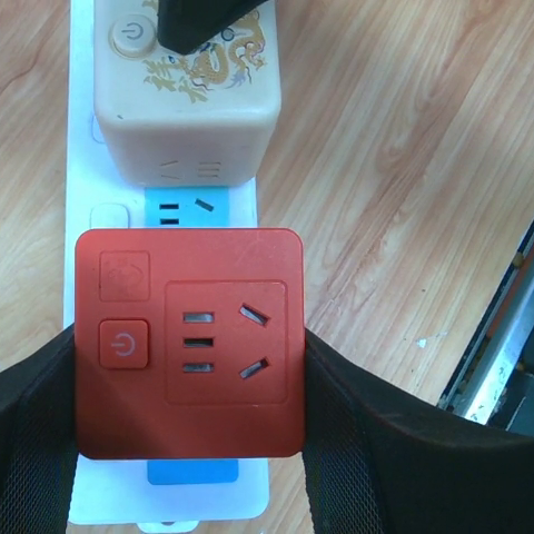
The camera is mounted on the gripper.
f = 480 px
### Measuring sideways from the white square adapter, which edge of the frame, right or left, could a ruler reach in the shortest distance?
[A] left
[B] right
A

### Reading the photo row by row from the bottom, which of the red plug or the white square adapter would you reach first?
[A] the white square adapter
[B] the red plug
B

